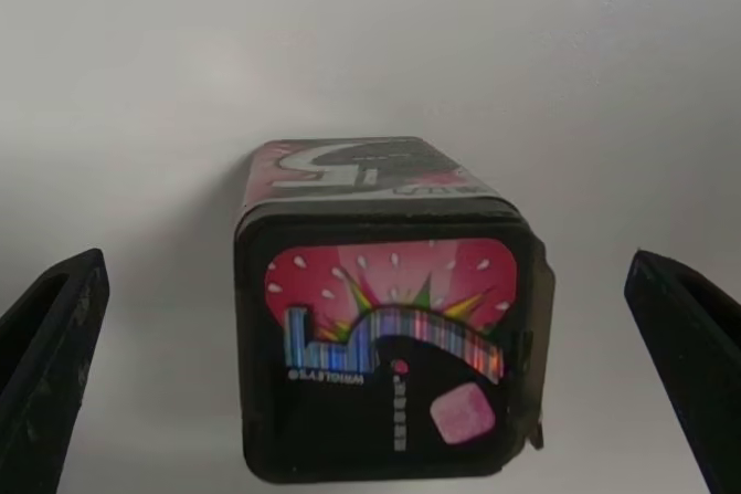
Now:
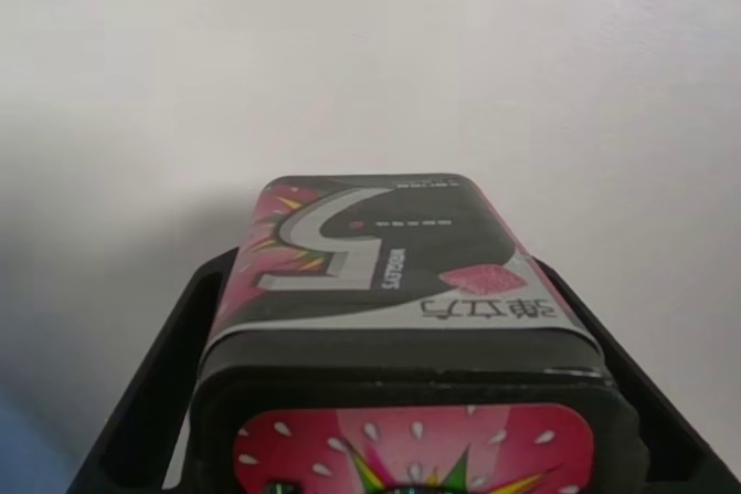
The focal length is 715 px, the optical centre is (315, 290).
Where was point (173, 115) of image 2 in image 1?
out of view
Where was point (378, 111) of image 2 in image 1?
[168, 60]
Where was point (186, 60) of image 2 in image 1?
out of view
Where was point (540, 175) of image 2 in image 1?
[355, 107]
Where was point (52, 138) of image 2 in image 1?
out of view
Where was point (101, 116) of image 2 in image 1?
out of view
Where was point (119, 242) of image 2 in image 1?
out of view
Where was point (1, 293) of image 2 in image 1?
out of view
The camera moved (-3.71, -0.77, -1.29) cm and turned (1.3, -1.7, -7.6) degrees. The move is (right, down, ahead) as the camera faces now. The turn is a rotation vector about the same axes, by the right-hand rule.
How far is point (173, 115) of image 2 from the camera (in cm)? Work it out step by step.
In image 1: out of view, so can't triangulate
Estimated depth ≈ 17.9 cm
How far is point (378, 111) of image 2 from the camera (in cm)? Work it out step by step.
In image 1: (168, 60)
Lens distortion: small
Without the rotation = (168, 60) rotated by (-1.3, 1.7, 7.6) degrees = (221, 63)
Shift in x = 221 − 378 = -157 px
Pixels from centre = 221 − 315 = -94 px
Depth = (focal length × move right − pixels from centre × move ahead) / shift = (715 × (-3.71) − (-94) × (-1.29)) / (-157) = (-2652.65 − 121.26) / (-157) = -2773.91 / (-157) = 17.7 cm
